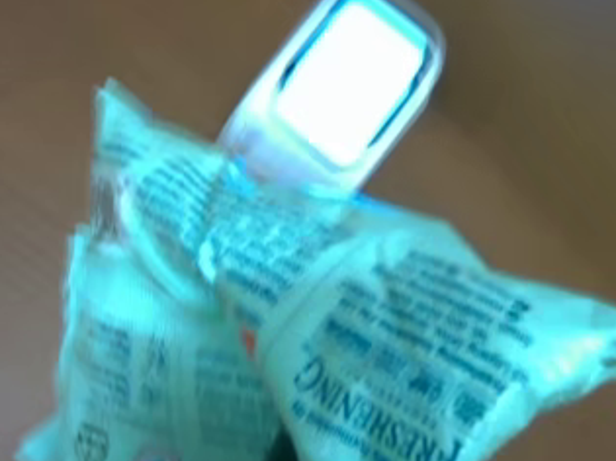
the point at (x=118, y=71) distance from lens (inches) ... 17
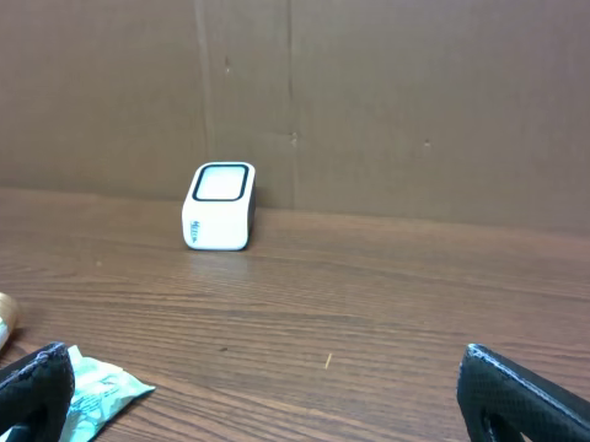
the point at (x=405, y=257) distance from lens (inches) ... 20
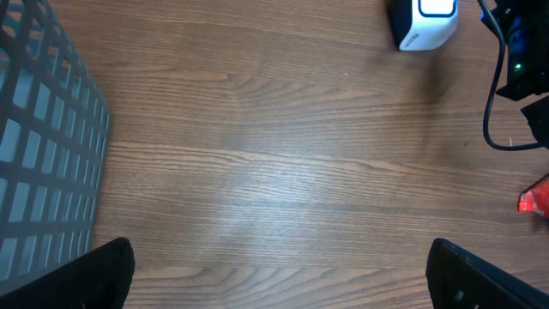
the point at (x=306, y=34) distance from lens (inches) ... 19
